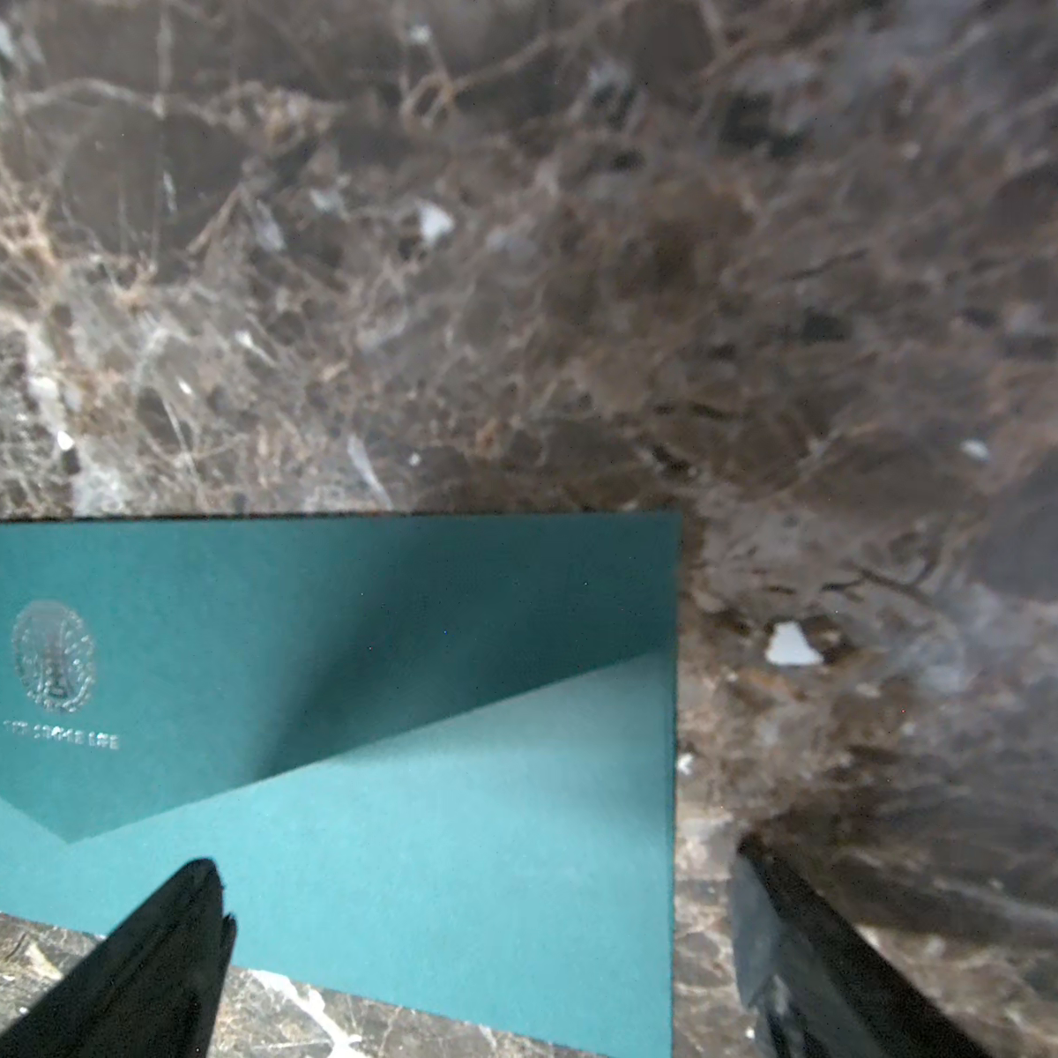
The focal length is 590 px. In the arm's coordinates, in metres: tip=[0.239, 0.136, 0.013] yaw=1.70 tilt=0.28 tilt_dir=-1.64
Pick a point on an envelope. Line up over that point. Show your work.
Envelope: at (357, 707)
Spot straight below the gripper: (493, 837)
Error right in the image ≈ -0.024 m
Error up in the image ≈ 0.020 m
Image right, in the arm's axes = (cos(yaw), sin(yaw)) = (cos(1.70), sin(1.70)) = (-0.129, 0.992)
Image up, in the arm's axes = (-sin(yaw), cos(yaw)) = (-0.992, -0.129)
Move = error right * image right + error up * image up = -0.024 * (-0.129, 0.992) + 0.020 * (-0.992, -0.129) = (-0.017, -0.026) m
Goal = tip + move = (0.239, 0.136) + (-0.017, -0.026) = (0.222, 0.110) m
Distance to move = sqrt((-0.017)^2 + (-0.026)^2) = 0.031 m
Lined up already (within 0.02 m)? 0.031 >= 0.02, so no
